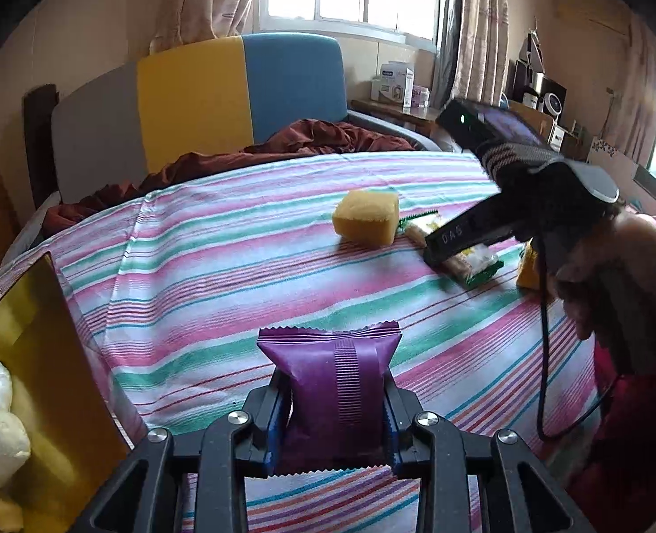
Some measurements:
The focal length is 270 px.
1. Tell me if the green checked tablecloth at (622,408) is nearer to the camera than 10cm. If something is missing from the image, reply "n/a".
n/a
2. Is the spot at (126,324) nearer than 10cm to the camera or not?
No
3. Please tell me the depth of the spot at (334,177) as seen from the camera. In centimeters, please.
39.5cm
4. Find which of the spot at (288,490) and the striped cloth at (199,258) lies farther from the camera. If something is missing from the image, reply "n/a".
The striped cloth at (199,258)
5. Can the camera see the crinkled purple foil packet right now?
Yes
